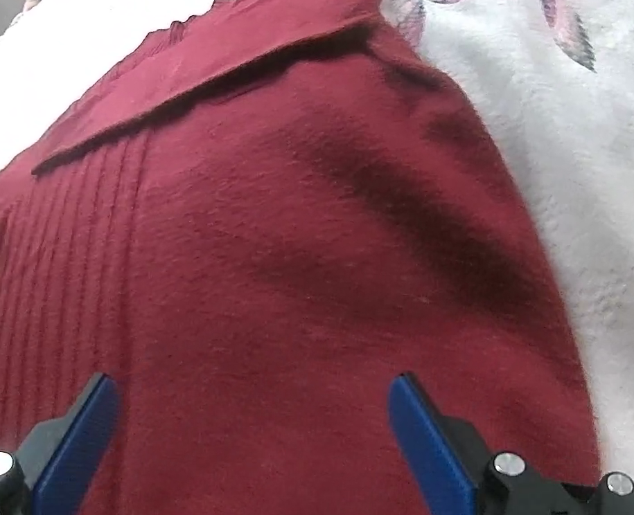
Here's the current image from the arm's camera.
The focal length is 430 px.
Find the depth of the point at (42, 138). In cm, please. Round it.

Approximately 47 centimeters

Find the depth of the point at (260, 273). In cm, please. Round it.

Approximately 23 centimeters

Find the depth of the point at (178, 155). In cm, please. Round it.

Approximately 30 centimeters

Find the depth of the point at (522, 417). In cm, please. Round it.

Approximately 15 centimeters

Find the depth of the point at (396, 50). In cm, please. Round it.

Approximately 26 centimeters

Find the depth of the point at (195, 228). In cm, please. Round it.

Approximately 26 centimeters

